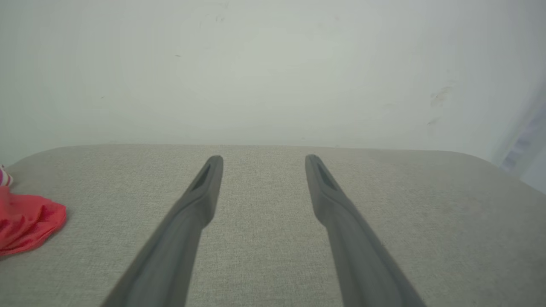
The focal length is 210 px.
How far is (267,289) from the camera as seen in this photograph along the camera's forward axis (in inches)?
7.71

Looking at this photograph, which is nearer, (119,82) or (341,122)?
(119,82)

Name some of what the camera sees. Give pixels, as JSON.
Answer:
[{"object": "garment", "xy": [25, 222]}]

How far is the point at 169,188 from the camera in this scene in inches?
12.03

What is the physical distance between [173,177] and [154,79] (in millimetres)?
347

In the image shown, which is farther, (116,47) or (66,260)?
(116,47)

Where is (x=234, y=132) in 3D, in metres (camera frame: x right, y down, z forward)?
(-0.114, -0.043, 0.648)

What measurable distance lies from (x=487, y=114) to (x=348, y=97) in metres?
0.616

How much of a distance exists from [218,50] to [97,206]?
438mm

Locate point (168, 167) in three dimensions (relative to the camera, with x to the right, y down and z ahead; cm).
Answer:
(-17.7, 3.6, 35.9)

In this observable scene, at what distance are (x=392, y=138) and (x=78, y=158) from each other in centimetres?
88.1

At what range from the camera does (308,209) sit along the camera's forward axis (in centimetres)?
29.2

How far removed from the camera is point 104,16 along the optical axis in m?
0.468

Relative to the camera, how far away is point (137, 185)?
30.6 centimetres

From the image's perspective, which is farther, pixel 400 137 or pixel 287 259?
pixel 400 137

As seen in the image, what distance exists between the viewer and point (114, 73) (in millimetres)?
524

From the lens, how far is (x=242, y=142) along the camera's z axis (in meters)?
0.663

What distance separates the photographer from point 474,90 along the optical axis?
28.10 inches
